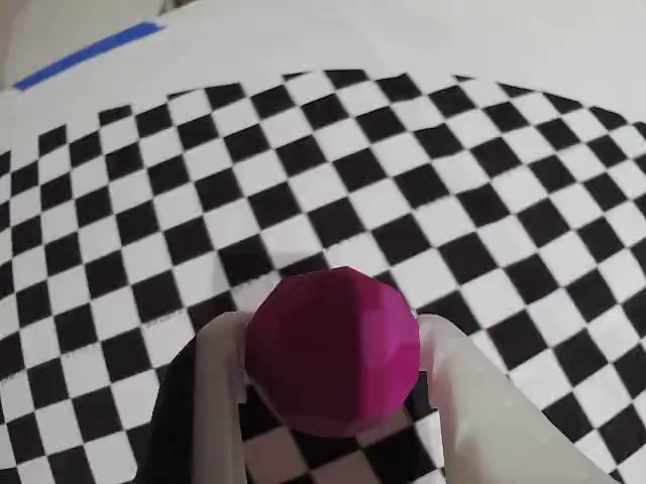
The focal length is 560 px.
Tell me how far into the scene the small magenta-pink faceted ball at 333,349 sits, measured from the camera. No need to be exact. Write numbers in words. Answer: four inches
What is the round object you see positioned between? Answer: The two gripper fingers
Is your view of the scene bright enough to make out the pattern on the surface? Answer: Yes, it's well lit
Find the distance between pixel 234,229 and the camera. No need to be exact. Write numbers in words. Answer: nine inches
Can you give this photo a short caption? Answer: Magenta ball in a gripper above a checkerboard
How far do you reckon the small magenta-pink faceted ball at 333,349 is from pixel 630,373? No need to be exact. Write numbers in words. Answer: six inches
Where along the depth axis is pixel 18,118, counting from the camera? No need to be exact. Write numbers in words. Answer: eleven inches
